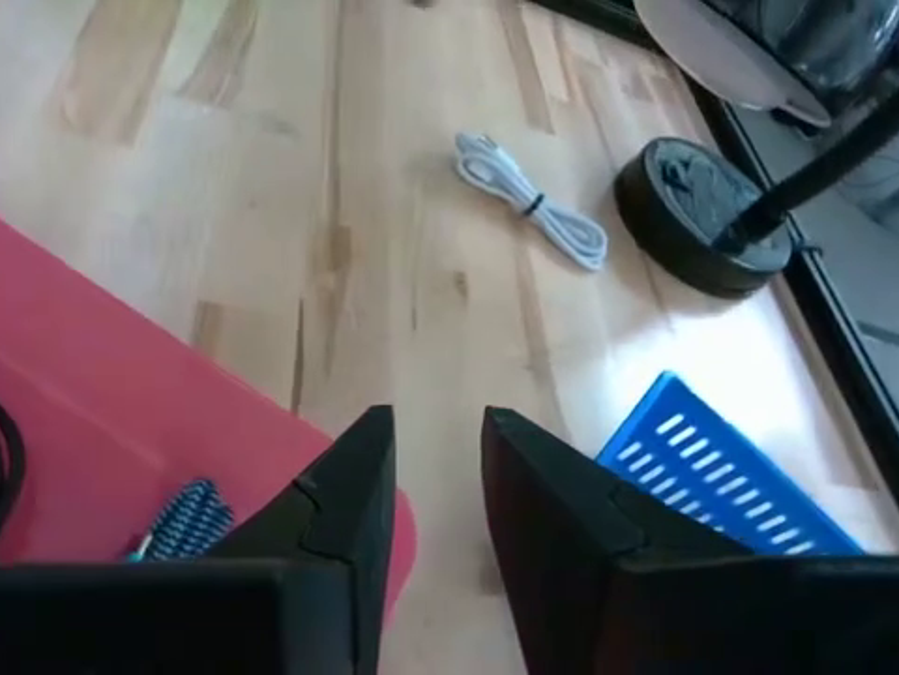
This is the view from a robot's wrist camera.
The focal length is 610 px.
which way should the gripper go, right or left, to give the lamp near (x=776, y=53) more room?
=> Left
Within the camera frame, is the blue basket near (x=677, y=450) situated up or down from the lamp near (x=776, y=53)?
=> Down
Lateral avoidance of the blue basket near (x=677, y=450): which direction should the gripper move?
=> Left
Will moving the gripper forward by 5 inches undershoot the lamp near (x=776, y=53) at the fingertips? (Y/N)
=> Y
